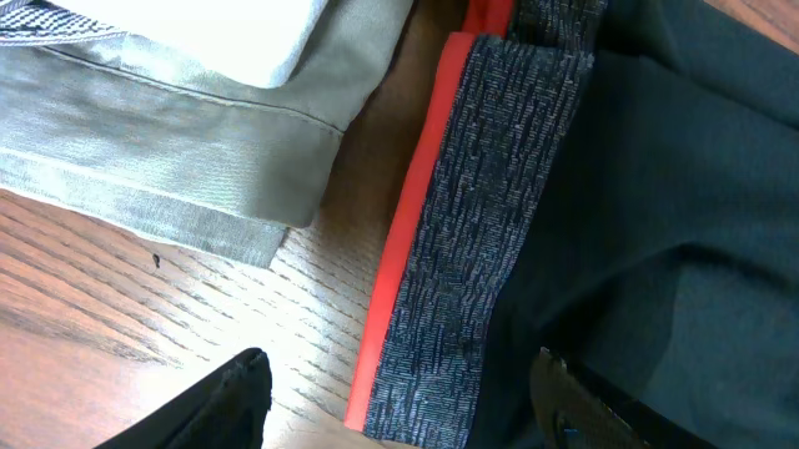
To get my fingers lined up with the black garment at pixel (651,288), which way and how far do I move sideways?
A. left: 11 cm
B. right: 11 cm
Answer:
B.
What is the depth gap between the gripper fingertips and the black garment at pixel (651,288), along the approach direction only?
A. 11 cm
B. 7 cm
Answer:
B.
